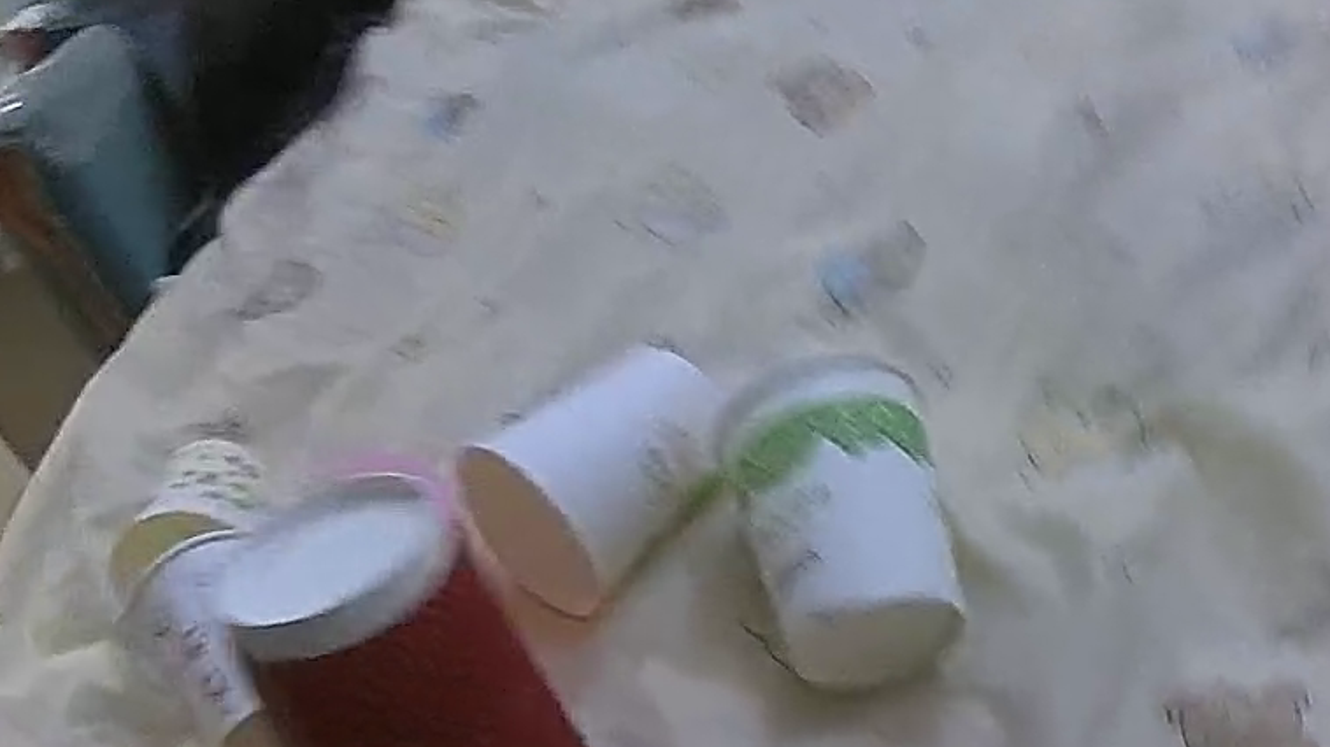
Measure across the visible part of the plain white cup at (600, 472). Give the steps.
True size ≈ 6.4 cm
Endpoints: (534, 409), (668, 538)
Size in the image = √((668 − 534)² + (538 − 409)²) = 186 px
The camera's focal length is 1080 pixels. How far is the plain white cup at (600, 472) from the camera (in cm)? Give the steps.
Depth = focal length × true size ÷ size in the image = 1080 × 6.4 ÷ 186 = 37.2 cm
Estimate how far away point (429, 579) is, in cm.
23.3
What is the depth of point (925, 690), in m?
0.315
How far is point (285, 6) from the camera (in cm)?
95.8
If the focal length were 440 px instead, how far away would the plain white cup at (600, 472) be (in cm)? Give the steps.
Depth = focal length × true size ÷ size in the image = 440 × 6.4 ÷ 186 = 15.1 cm
